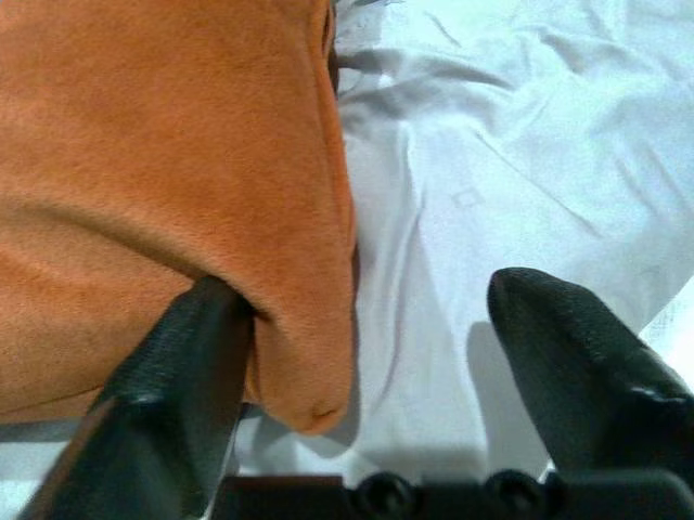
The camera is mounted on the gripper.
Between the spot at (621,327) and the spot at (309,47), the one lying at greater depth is the spot at (309,47).
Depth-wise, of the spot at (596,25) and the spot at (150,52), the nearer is the spot at (150,52).
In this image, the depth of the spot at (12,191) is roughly 9.4 centimetres.
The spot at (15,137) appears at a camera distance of 9.9 centimetres.
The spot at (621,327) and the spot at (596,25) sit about 14.8 centimetres from each other.
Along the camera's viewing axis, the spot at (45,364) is 9.8 centimetres out.
